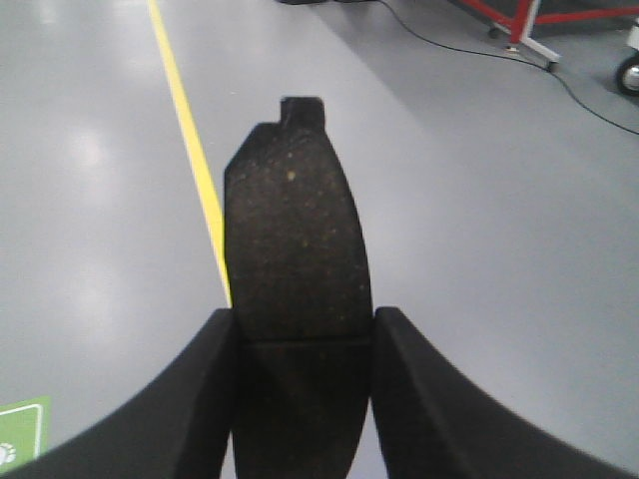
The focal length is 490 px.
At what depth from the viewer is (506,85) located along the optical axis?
2.55 m

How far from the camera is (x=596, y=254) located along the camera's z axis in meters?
1.59

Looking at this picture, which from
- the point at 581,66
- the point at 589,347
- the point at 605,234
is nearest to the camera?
the point at 589,347

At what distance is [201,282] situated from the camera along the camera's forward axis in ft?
4.75

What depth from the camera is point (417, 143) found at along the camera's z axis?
2.09 m

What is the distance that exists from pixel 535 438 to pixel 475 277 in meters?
1.51

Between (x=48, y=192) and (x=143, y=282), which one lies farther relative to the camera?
(x=48, y=192)

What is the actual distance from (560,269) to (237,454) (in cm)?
162.7

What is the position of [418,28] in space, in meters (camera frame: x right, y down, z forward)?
(0.714, -1.210, 3.153)

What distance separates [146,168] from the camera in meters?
1.88

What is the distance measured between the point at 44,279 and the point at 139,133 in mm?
829

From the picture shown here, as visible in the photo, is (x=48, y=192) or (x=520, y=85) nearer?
(x=48, y=192)

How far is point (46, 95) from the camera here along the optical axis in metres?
2.32

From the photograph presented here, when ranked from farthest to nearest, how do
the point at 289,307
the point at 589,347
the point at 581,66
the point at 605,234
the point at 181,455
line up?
the point at 581,66, the point at 605,234, the point at 589,347, the point at 289,307, the point at 181,455

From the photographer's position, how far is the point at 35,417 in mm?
1129

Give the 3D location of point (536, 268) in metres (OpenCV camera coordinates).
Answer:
(0.713, 0.159, 1.535)

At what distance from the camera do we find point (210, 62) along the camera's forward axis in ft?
8.70

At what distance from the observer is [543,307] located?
1.42 meters

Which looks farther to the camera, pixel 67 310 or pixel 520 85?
pixel 520 85

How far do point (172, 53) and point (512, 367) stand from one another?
2.34 metres

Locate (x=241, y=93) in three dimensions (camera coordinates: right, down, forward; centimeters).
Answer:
(-32.0, -60.5, 238.9)

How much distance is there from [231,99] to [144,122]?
42.4 cm

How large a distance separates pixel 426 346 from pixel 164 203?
1707 mm
